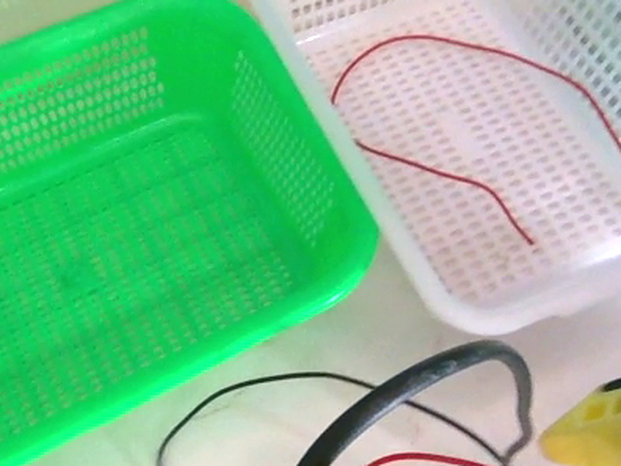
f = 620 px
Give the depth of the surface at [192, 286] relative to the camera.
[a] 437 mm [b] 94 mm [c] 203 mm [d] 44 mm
a
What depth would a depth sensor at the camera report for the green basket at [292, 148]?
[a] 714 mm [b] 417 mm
b
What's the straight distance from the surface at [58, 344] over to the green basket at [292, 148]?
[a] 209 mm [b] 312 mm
a
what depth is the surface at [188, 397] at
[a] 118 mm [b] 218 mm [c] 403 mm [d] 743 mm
c
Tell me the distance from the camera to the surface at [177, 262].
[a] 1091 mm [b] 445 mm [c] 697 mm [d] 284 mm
b
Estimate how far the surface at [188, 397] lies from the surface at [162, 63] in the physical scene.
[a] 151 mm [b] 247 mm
b
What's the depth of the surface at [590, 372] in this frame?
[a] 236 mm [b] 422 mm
b
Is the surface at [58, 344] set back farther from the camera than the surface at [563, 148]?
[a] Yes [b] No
b
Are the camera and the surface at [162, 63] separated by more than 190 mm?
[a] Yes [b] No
a
